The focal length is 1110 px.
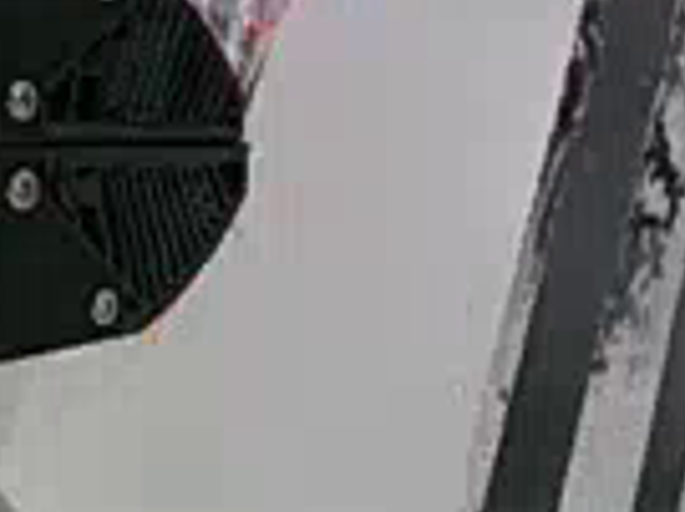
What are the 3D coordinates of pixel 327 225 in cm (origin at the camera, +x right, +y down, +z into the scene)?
(-0.5, -1.3, 46.6)

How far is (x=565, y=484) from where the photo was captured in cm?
234.8

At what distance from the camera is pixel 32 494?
0.377 m

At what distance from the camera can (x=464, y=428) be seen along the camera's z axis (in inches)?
22.32

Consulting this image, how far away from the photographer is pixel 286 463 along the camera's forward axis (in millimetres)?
466

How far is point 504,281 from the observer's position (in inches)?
22.76

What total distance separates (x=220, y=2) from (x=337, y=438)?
0.234 meters

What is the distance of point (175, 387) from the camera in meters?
0.414

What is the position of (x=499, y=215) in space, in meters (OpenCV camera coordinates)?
(0.081, -0.021, 0.569)

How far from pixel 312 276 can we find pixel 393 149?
0.071 meters

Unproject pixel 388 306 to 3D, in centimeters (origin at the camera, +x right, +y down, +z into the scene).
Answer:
(2.2, 2.2, 50.4)

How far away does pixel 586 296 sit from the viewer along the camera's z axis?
232.6 cm

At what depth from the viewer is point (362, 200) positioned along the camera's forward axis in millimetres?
482

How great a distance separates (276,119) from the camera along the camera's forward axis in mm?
434
